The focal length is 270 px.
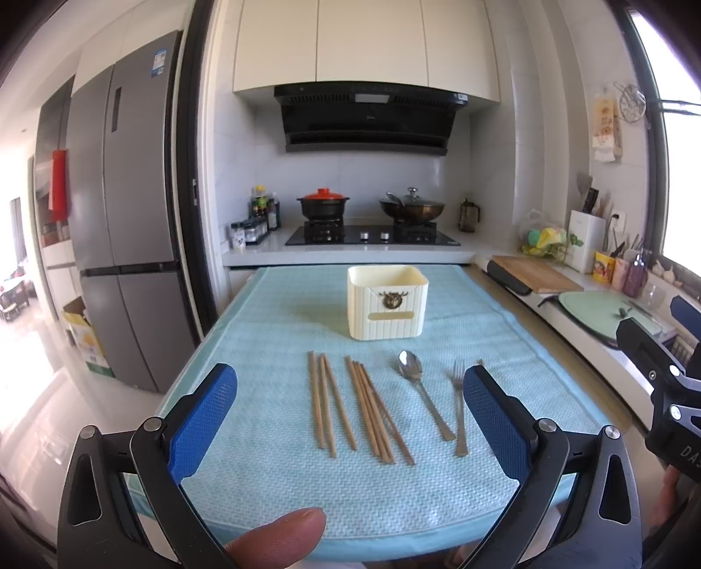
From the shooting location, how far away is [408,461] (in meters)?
0.293

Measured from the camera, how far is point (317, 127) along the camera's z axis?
3.872 feet

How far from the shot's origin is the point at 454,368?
467 millimetres

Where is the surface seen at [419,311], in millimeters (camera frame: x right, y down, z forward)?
(147, 45, 547)

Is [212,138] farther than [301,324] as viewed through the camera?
Yes

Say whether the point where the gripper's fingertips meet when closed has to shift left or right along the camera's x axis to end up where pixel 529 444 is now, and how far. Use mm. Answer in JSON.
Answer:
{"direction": "right", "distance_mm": 54}

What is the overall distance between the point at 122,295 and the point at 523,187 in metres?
1.963

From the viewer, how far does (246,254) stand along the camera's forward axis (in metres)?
0.993

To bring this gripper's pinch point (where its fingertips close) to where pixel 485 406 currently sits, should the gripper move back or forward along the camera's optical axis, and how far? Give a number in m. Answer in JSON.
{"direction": "back", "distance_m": 0.044}

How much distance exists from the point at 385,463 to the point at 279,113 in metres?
1.617

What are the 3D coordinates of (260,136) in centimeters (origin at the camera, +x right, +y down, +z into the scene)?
(-49.9, -87.3, 130.2)

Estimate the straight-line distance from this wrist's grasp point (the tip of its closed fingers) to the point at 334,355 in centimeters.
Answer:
39.9

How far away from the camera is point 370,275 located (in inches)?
24.78

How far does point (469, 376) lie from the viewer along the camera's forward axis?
0.336ft

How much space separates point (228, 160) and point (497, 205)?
127.1 cm

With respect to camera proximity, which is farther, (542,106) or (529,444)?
(542,106)

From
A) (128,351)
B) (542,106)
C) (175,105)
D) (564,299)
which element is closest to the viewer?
(564,299)

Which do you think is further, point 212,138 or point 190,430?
point 212,138

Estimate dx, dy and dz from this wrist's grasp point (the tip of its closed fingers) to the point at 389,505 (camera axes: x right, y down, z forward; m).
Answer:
(0.047, 0.211, 0.103)

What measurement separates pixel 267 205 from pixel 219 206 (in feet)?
1.428

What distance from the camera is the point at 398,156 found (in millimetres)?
1379

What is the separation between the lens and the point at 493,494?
0.226 metres

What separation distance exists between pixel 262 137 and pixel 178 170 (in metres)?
0.696

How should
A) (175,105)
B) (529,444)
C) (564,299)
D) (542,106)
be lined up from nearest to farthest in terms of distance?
(529,444) < (564,299) < (175,105) < (542,106)

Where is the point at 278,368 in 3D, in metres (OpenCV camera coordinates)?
(-0.130, 0.146, 0.480)

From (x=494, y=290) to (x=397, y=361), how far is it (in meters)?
0.518

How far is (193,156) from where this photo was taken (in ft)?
2.493
